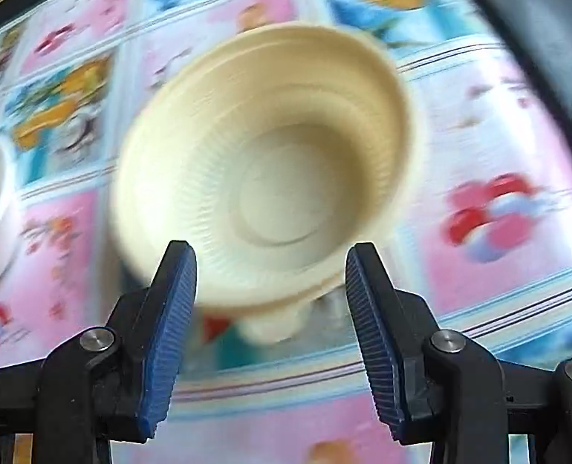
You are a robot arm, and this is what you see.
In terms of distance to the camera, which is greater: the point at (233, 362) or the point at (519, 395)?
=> The point at (233, 362).
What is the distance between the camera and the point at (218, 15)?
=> 31.4 cm.
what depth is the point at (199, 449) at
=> 18.7 cm.
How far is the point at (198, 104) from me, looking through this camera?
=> 23.1 cm.
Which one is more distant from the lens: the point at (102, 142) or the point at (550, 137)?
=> The point at (102, 142).
